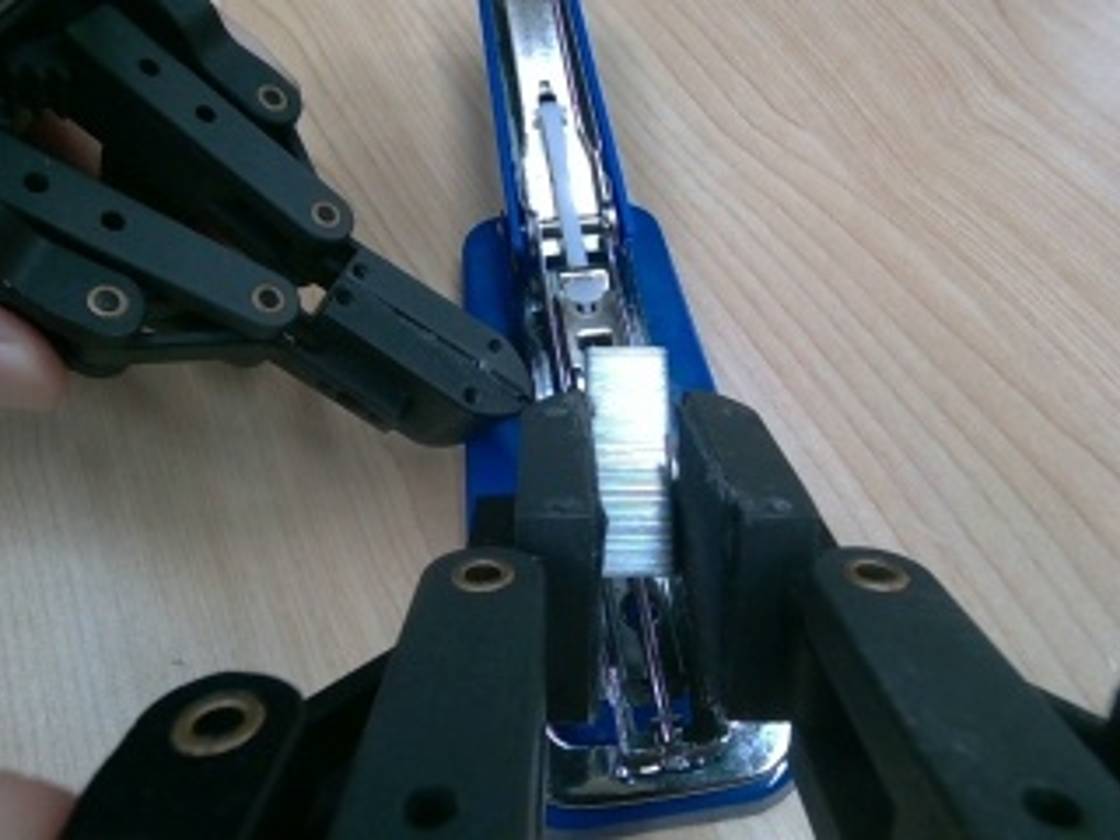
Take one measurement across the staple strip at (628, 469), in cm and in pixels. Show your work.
Real span ≈ 2.9 cm
Edge pixels: (628, 348), (628, 575)
Apparent span = 575 - 348 = 227 px
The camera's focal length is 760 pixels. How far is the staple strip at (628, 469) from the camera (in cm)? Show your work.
Distance = focal length × real span / apparent span = 760 × 2.9 / 227 = 9.7 cm
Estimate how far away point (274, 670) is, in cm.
14.4
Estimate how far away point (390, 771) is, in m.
0.05
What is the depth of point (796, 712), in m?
0.07
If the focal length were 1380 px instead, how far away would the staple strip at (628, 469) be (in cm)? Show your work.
Distance = focal length × real span / apparent span = 1380 × 2.9 / 227 = 17.6 cm
